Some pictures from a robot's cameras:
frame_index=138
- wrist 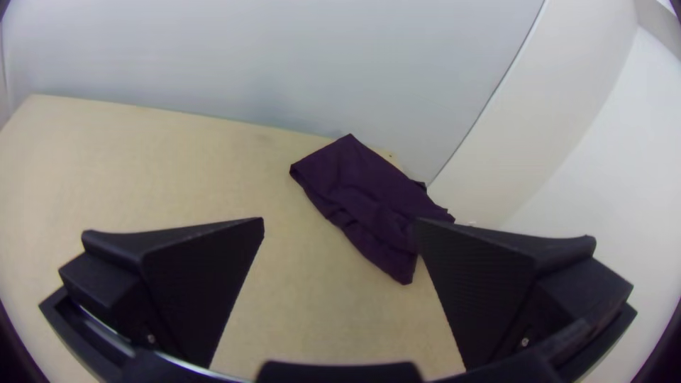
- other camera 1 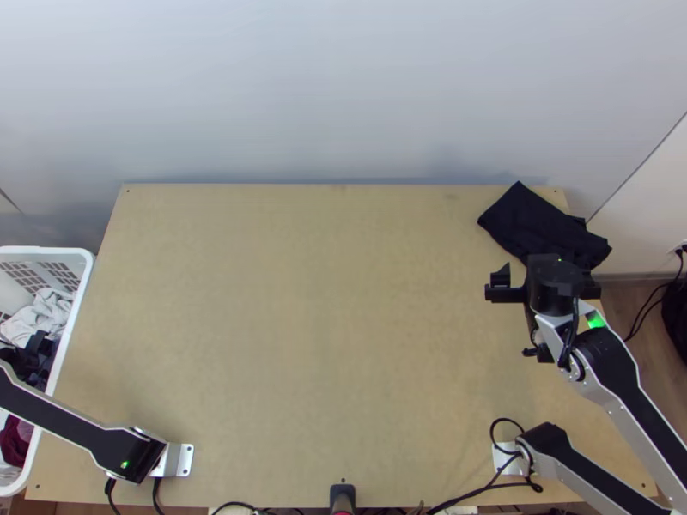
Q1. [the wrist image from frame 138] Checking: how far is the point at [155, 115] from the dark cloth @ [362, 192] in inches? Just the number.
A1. 17.9

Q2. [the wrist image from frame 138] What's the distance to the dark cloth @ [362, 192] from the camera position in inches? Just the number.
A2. 15.8

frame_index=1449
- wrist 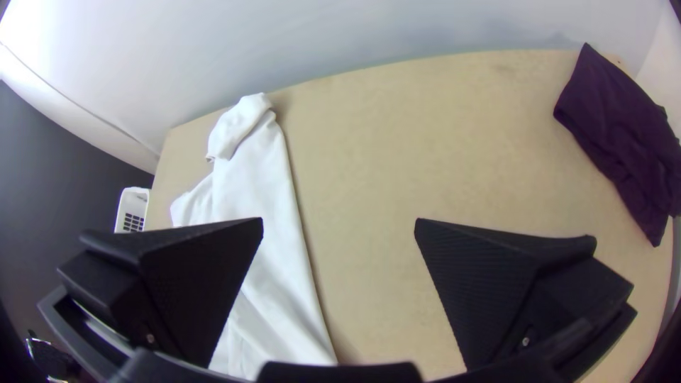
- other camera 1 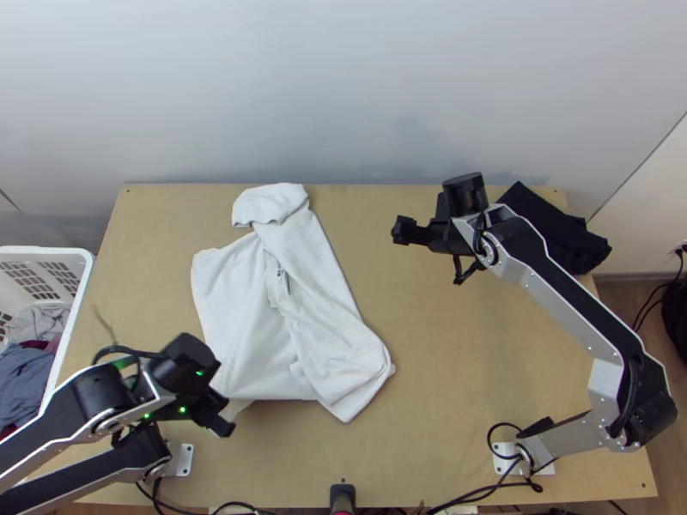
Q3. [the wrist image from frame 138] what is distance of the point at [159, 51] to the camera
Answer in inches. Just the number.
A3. 14.8

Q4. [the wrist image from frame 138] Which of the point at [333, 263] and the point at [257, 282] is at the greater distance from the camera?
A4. point at [333, 263]

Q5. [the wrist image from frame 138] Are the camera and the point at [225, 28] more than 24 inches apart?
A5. no

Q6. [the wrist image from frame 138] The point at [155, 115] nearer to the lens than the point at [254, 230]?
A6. no

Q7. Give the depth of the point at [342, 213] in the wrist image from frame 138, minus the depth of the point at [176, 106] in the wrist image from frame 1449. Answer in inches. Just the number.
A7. -8.3

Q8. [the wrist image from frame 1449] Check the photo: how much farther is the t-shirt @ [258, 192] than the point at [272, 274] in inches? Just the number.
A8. 2.5

